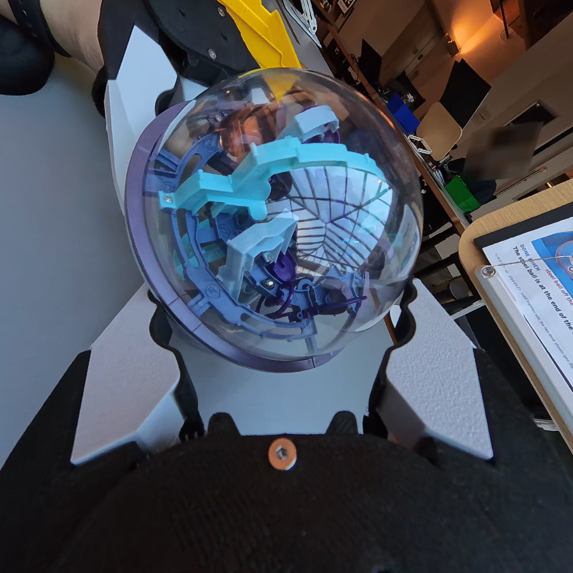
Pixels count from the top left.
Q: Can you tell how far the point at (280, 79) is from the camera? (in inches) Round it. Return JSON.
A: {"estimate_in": 4}
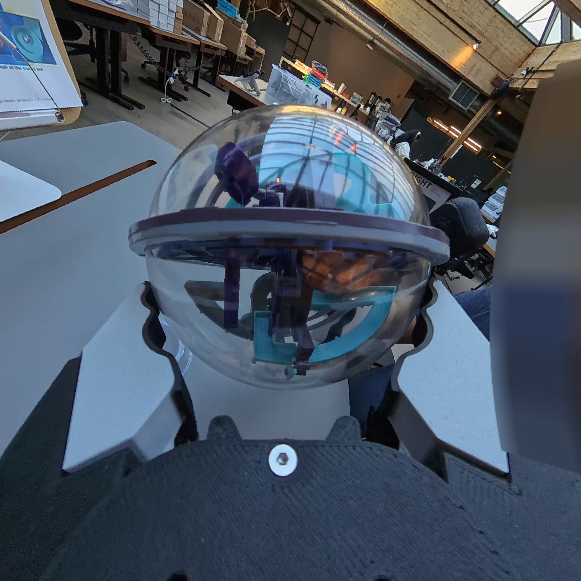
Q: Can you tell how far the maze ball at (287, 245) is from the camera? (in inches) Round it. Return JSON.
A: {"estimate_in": 3}
